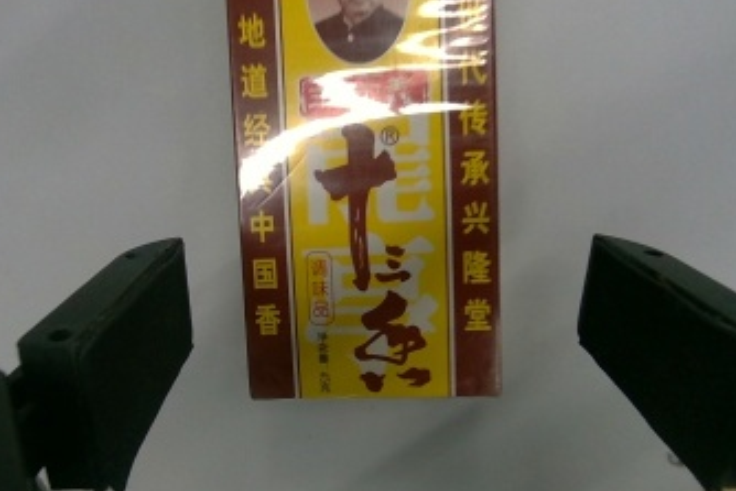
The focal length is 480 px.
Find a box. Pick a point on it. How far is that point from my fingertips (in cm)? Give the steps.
Where the fingertips would meet: pixel (379, 260), depth: about 11.2 cm
Box: pixel (364, 111), depth: about 10.4 cm
Forward = object depth - fingertip depth = 10.4 - 11.2 = -0.8 cm
Right of the fingertips: about -0.4 cm
Down from the fingertips: about -3.3 cm
Total distance = sqrt(forward^2 + right^2 + down^2) = sqrt((-0.8)^2 + (-0.4)^2 + (-3.3)^2) = 3.4 cm
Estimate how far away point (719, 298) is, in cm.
6.9
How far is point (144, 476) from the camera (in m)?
0.14
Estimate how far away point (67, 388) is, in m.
0.06
